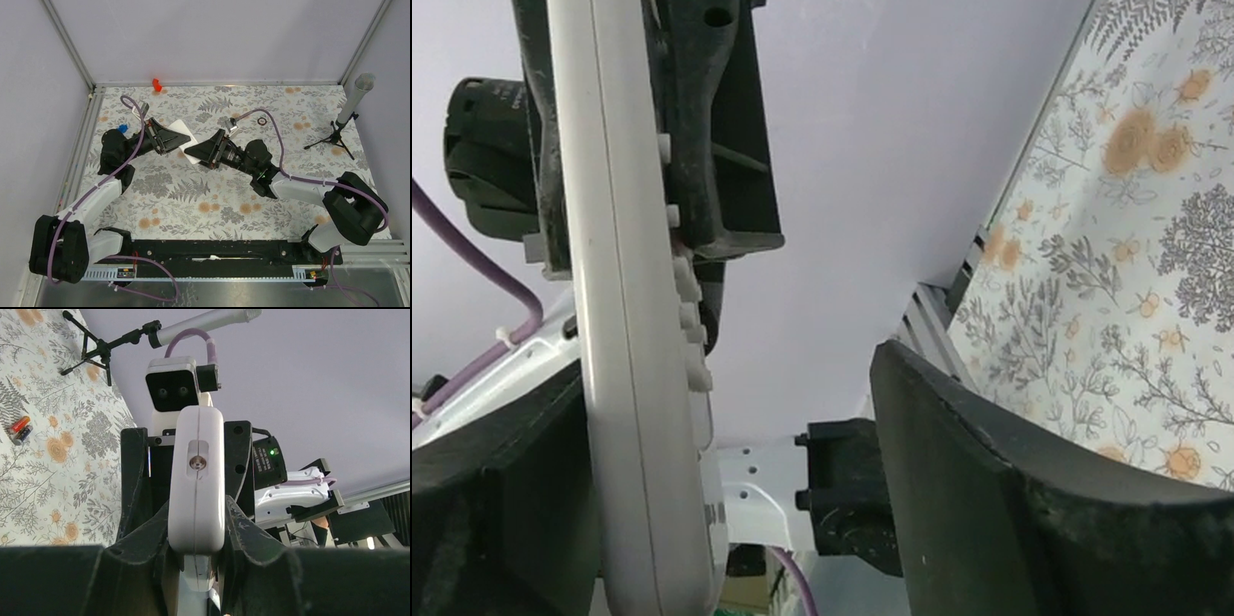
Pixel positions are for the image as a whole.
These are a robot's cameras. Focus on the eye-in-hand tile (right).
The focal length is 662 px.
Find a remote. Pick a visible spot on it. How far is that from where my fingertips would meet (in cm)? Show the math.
Where the fingertips would meet: pixel (750, 356), depth ≈ 14.9 cm
Remote: pixel (626, 283), depth ≈ 10.4 cm
Ahead = object depth − fingertip depth = 10.4 − 14.9 = -4.5 cm
Right of the fingertips ≈ -1.9 cm
Down from the fingertips ≈ -1.7 cm
Total distance = √(ahead² + right² + down²) = √((-4.5)² + (-1.9)² + (-1.7)²) = 5.2 cm
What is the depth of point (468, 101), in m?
0.273
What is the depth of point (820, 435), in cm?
45.1
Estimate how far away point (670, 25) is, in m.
0.174
